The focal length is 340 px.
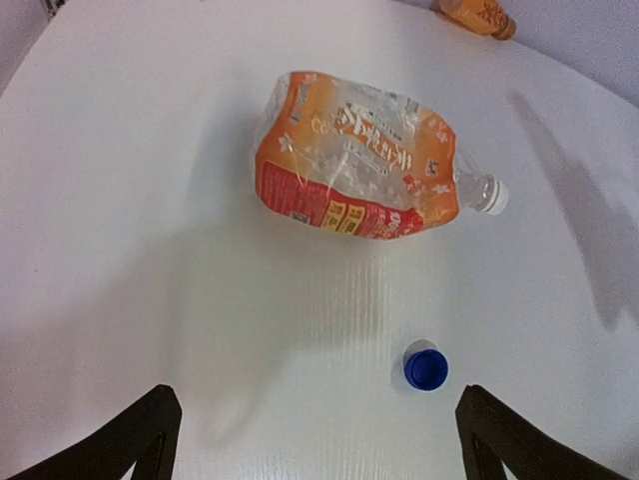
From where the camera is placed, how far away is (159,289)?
0.22m

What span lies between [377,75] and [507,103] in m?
0.17

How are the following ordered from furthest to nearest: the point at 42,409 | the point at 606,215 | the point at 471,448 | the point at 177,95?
1. the point at 606,215
2. the point at 177,95
3. the point at 42,409
4. the point at 471,448

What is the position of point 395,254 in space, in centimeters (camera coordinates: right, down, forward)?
(6.1, 1.5, 25.9)

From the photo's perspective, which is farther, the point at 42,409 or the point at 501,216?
the point at 501,216

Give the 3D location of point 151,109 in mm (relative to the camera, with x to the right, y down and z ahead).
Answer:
(-150, -113, 269)

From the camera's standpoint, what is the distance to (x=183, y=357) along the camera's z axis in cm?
20.9

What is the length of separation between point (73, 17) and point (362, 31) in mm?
380

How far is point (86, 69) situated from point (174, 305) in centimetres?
27.5

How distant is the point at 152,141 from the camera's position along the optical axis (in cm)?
25.8

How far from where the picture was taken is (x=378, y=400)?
219 mm

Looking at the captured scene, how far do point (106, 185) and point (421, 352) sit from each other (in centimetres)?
27.8

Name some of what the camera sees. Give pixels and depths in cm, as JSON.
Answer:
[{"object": "orange bottle", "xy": [349, 170], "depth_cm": 21.4}]

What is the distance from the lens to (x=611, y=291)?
0.29 m

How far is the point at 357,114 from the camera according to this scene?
0.737 feet

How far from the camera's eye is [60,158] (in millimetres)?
239

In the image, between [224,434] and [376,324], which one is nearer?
[224,434]

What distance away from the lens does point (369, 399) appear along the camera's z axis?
219mm
